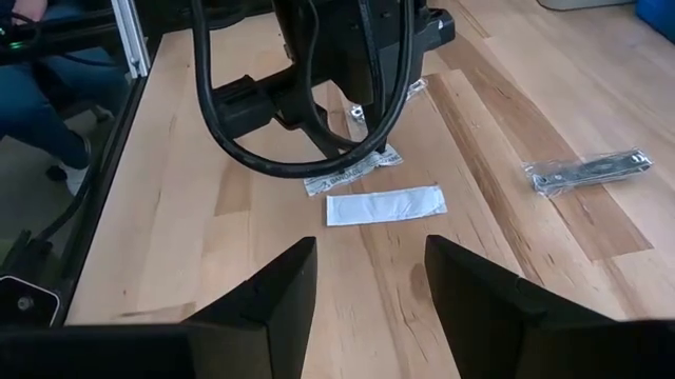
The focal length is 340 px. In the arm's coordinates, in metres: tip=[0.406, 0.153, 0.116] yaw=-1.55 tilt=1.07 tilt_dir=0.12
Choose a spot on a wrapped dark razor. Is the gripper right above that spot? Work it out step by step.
Wrapped dark razor: at (587, 171)
Spot straight below the gripper: (395, 352)
Offset right in the picture ≈ 0.156 m
Offset up in the picture ≈ 0.119 m
Picture right, in the arm's axes = (cos(yaw), sin(yaw)) = (cos(-1.55), sin(-1.55)) = (0.021, -1.000)
Picture up, in the arm's axes = (-sin(yaw), cos(yaw)) = (1.000, 0.021)
Move = offset right · picture right + offset up · picture up = 0.156 · (0.021, -1.000) + 0.119 · (1.000, 0.021) = (0.122, -0.154) m
Target = tip + move = (0.406, 0.153) + (0.122, -0.154) = (0.528, -0.001) m
Length of the move = √(0.122² + (-0.154)²) = 0.196 m
Lined up (within 0.02 m)? 0.196 ≥ 0.02, so no
